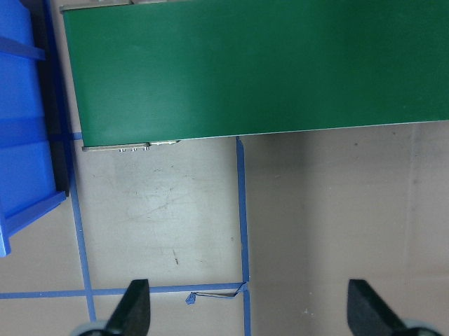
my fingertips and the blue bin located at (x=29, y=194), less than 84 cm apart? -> Yes.
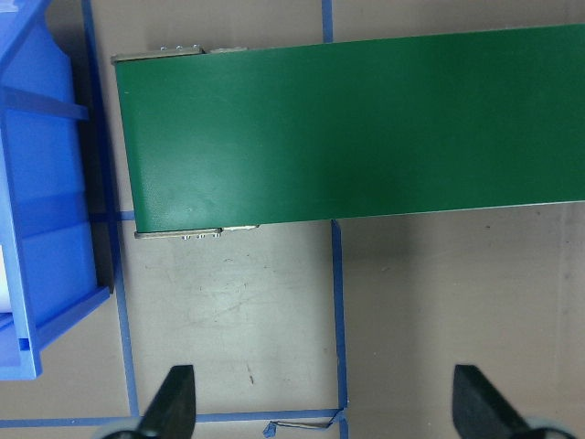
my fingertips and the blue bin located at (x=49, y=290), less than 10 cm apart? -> No.
